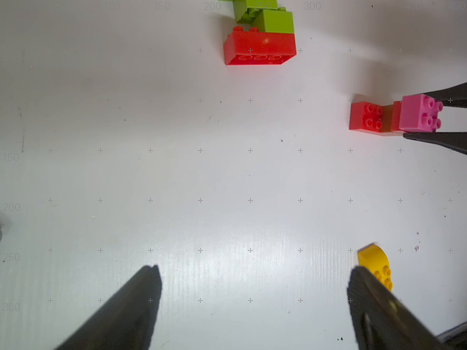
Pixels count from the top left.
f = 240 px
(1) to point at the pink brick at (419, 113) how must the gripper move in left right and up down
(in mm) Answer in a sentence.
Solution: Move 173 mm to the right and 3 mm up to align with the pink brick at (419, 113).
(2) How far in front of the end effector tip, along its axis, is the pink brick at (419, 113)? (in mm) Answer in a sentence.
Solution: The pink brick at (419, 113) is 172 mm ahead.
